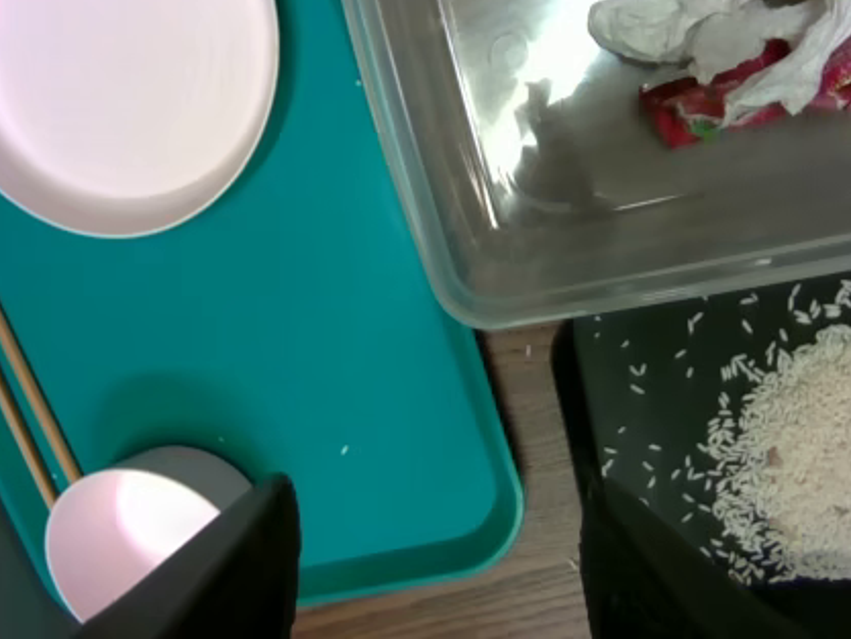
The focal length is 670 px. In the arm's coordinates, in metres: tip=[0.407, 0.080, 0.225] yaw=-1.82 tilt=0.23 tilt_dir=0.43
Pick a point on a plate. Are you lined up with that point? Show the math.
Plate: pixel (96, 17)
Going straight down, the gripper lands at: (510, 229)
Error right in the picture ≈ -0.201 m
Error up in the picture ≈ 0.096 m
Picture right, in the arm's axes = (cos(yaw), sin(yaw)) = (cos(-1.82), sin(-1.82)) = (-0.247, -0.969)
Picture up, in the arm's axes = (-sin(yaw), cos(yaw)) = (0.969, -0.247)
Move = error right × picture right + error up × picture up = -0.201 × (-0.247, -0.969) + 0.096 × (0.969, -0.247) = (0.143, 0.171) m
Target = tip + move = (0.407, 0.080) + (0.143, 0.171) = (0.550, 0.251) m
Length of the move = √(0.143² + 0.171²) = 0.223 m
Lined up (within 0.02 m)? 0.223 ≥ 0.02, so no
